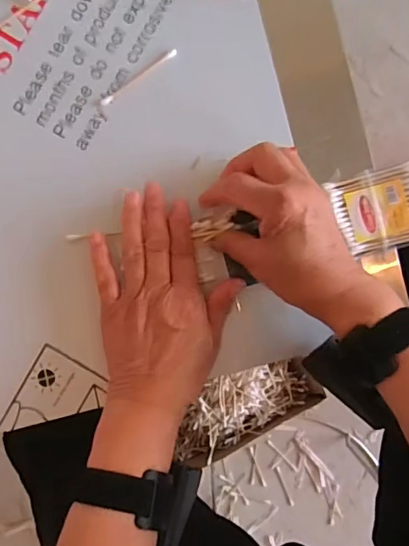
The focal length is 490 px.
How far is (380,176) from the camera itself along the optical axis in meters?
0.37

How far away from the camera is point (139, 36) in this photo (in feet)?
1.30

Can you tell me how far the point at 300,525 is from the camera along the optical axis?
2.657ft

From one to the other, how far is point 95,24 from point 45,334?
0.25 metres

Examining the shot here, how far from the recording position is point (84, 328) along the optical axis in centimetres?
39.1

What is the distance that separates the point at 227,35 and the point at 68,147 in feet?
0.50

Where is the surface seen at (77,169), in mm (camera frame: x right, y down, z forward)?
(-102, -82, 394)

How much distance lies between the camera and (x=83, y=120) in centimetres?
39.4

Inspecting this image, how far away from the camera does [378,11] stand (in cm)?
85.6

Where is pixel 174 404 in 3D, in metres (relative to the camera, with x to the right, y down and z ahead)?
(-0.021, 0.092, 0.336)

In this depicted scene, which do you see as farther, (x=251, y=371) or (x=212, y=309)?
(x=251, y=371)

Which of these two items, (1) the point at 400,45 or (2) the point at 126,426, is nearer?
(2) the point at 126,426

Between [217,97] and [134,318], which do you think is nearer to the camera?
[134,318]

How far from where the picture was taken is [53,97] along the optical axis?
39.4 centimetres

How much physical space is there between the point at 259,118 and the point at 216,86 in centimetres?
4.2

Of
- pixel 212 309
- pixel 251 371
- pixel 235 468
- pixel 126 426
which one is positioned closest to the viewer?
pixel 126 426

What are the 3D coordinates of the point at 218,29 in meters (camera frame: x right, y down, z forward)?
(0.011, -0.190, 0.392)

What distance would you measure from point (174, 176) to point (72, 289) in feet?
0.40

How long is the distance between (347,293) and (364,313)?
0.052ft

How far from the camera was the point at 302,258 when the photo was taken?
1.029 ft

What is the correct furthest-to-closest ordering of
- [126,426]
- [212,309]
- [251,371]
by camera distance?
[251,371]
[212,309]
[126,426]

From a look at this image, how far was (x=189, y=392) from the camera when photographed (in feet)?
1.14

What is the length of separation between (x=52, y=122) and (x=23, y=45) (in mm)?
65
